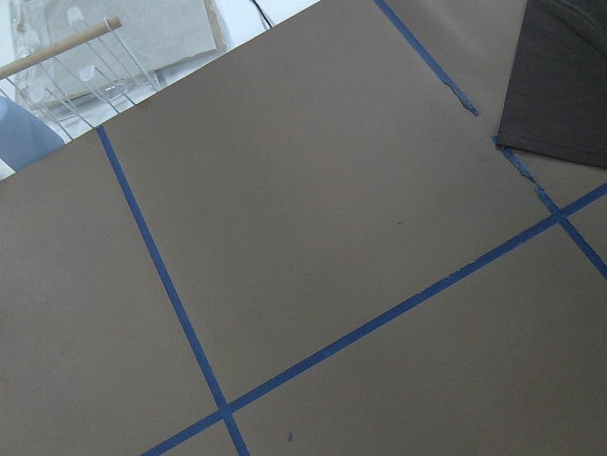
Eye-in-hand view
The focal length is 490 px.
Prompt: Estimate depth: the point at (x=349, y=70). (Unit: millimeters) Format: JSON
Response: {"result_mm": 613}

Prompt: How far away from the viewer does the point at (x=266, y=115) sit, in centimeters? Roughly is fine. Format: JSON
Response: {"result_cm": 61}

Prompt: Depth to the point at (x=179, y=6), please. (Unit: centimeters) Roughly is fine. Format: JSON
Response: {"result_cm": 81}

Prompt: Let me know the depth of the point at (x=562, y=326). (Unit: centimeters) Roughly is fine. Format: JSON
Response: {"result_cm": 48}

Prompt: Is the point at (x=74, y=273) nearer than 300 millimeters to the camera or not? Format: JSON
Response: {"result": false}

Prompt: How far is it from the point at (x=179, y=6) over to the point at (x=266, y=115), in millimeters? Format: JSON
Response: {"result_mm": 345}

